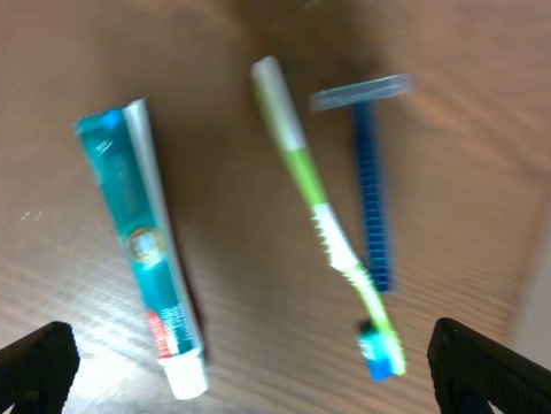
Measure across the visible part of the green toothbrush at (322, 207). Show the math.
Real size ≈ 18.3 cm
Opposite edges: (260, 61), (392, 373)
Size in the image = √((392 - 260)² + (373 - 61)²) = 339 px
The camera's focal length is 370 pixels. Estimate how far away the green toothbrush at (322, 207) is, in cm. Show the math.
Distance from the camera = focal length × real size / size in the image = 370 × 18.3 / 339 = 20.0 cm
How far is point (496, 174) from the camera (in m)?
0.222
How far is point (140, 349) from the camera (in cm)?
19.4
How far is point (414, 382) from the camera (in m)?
0.218
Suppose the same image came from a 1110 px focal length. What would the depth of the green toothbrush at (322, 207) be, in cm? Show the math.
Distance from the camera = focal length × real size / size in the image = 1110 × 18.3 / 339 = 59.9 cm
